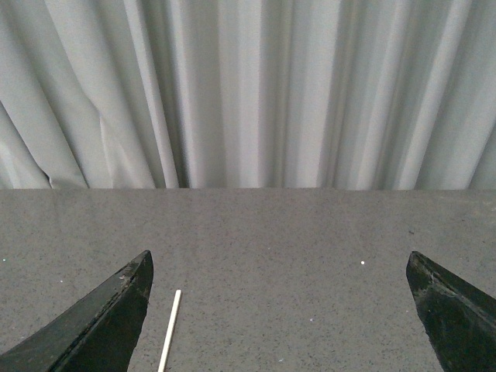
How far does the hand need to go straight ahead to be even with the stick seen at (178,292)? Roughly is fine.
23 centimeters more.
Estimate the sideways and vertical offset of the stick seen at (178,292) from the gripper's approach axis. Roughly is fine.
Move the gripper 11 centimeters left and 28 centimeters down.
